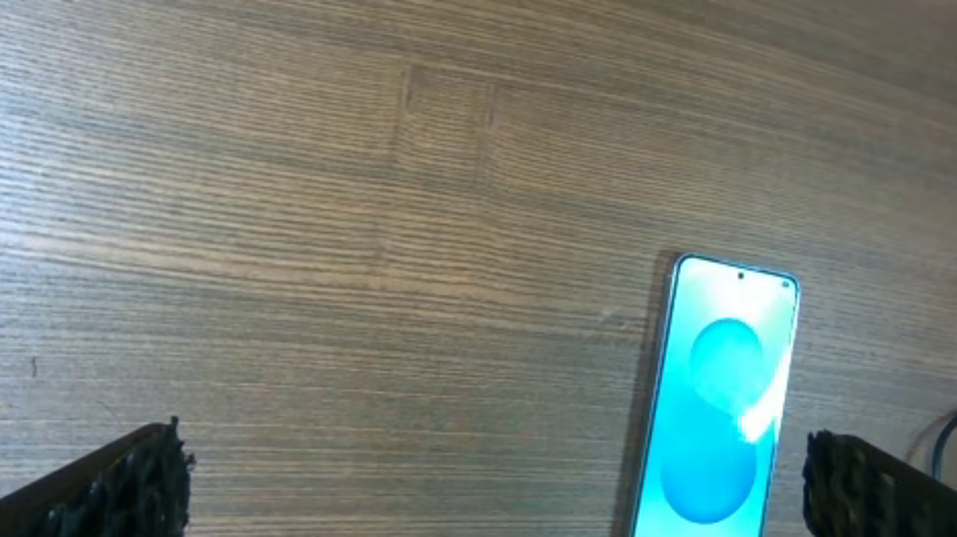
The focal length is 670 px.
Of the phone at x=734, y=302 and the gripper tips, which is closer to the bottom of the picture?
the gripper tips
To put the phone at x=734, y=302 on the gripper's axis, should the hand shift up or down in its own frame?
down
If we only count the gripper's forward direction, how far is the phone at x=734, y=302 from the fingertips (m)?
0.194 m
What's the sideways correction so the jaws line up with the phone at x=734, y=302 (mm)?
right by 106 mm
